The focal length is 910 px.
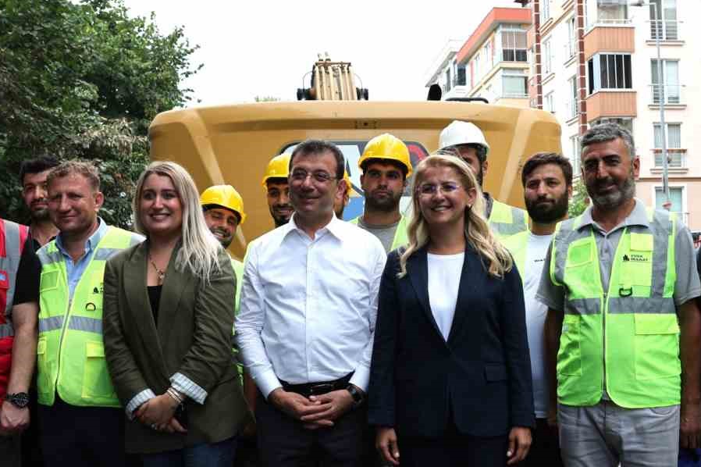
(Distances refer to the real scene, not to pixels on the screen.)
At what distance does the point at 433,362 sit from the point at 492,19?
2120 inches

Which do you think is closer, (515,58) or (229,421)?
(229,421)

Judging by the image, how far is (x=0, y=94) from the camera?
50.5 feet

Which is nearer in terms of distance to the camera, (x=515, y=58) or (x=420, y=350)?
(x=420, y=350)

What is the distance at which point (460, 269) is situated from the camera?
3721 millimetres

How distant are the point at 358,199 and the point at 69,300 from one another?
2.65m

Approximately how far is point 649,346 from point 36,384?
107 inches

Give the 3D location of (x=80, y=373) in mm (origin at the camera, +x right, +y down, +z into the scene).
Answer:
(-1192, 623, 4066)

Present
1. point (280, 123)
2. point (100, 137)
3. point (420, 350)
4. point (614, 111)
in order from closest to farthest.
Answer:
point (420, 350), point (280, 123), point (100, 137), point (614, 111)

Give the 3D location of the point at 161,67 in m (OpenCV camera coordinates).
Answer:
(-5.80, -5.10, 28.85)

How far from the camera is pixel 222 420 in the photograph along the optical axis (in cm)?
399

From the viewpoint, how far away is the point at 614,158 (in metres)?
3.72

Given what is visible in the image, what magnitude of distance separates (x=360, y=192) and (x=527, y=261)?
7.26ft

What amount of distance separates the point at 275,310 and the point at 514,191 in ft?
10.7

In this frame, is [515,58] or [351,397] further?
[515,58]

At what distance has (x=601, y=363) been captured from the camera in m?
3.58

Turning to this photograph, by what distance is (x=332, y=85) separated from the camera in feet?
25.4

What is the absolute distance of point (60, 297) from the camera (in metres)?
4.23

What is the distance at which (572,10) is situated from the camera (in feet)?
134

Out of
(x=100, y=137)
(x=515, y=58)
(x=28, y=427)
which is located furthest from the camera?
(x=515, y=58)

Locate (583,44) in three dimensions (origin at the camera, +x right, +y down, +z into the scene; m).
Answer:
(10.34, -8.34, 40.19)

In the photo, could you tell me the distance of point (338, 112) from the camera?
664 cm

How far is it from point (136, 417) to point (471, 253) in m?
1.59
